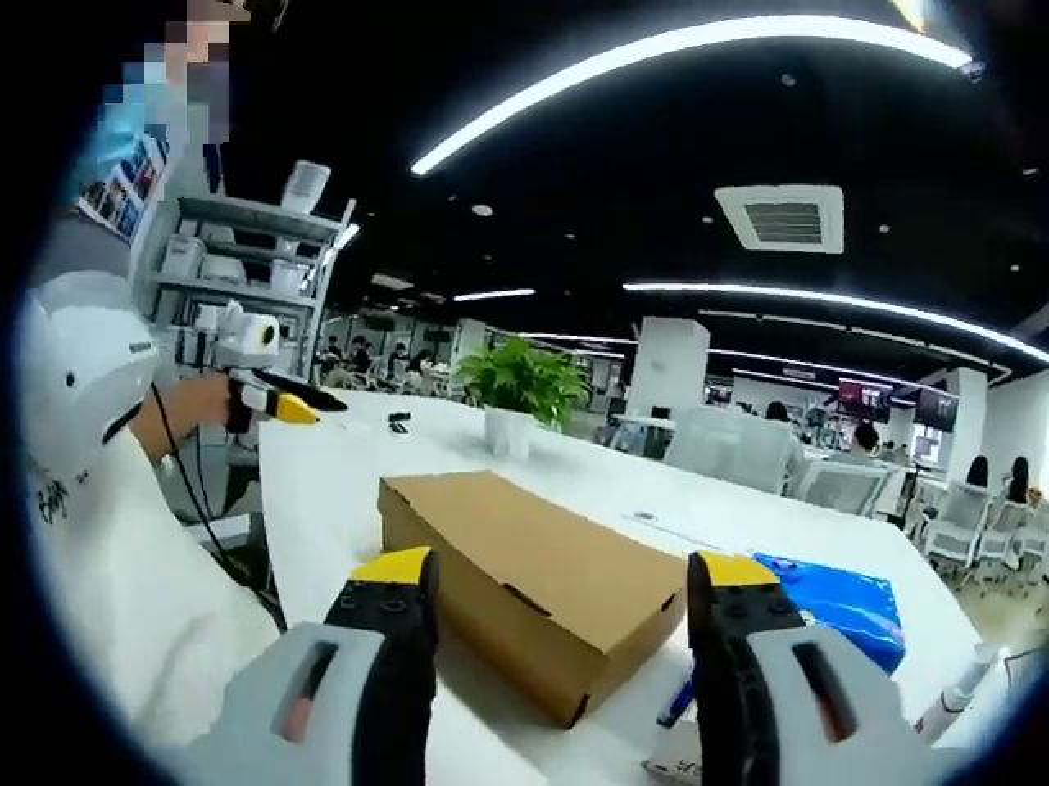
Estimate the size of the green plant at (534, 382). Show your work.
Physical size ≈ 34.7 cm
Endpoints: (464, 359), (579, 397)
Apparent size = √((579 − 464)² + (397 − 359)²) = 121 px
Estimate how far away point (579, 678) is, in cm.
15.1
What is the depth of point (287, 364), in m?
1.833
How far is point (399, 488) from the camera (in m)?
0.316
